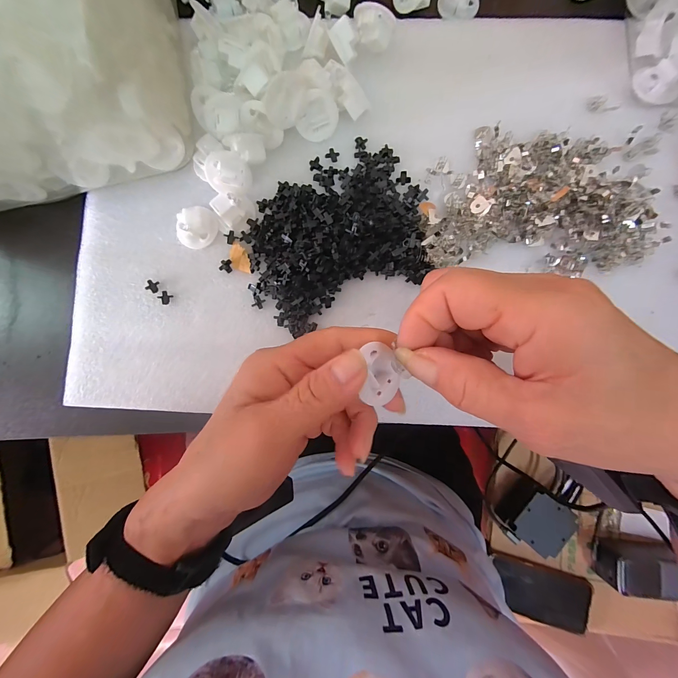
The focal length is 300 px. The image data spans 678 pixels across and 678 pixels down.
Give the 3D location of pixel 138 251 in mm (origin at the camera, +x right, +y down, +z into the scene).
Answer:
(-158, -69, 233)

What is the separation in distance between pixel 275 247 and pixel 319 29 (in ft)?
0.52

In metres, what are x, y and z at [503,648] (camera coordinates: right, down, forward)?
(0.097, 0.181, 0.173)

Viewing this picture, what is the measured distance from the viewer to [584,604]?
447mm

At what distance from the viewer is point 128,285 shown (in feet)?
0.76

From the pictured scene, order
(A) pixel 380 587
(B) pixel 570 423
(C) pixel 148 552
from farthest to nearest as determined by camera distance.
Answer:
(A) pixel 380 587
(C) pixel 148 552
(B) pixel 570 423

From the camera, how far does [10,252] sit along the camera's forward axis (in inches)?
9.69

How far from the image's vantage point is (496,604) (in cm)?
26.0

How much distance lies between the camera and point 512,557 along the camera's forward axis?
46.7 cm

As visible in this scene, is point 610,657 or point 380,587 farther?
point 610,657

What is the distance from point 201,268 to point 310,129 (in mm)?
136

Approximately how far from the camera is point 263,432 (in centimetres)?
12.7

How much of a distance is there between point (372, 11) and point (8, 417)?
41.5 cm

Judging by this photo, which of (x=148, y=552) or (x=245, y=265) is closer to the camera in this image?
(x=148, y=552)

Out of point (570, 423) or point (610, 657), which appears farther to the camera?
point (610, 657)

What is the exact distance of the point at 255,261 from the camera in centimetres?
22.6

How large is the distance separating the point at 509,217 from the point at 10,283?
39.9 cm

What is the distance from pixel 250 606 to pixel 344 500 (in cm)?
11.8

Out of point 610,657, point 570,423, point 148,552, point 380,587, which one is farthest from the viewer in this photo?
point 610,657

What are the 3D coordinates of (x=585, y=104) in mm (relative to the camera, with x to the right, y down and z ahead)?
(188, -179, 226)

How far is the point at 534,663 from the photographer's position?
0.555ft

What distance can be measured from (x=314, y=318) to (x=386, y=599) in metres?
0.20

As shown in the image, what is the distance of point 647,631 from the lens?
0.41 metres
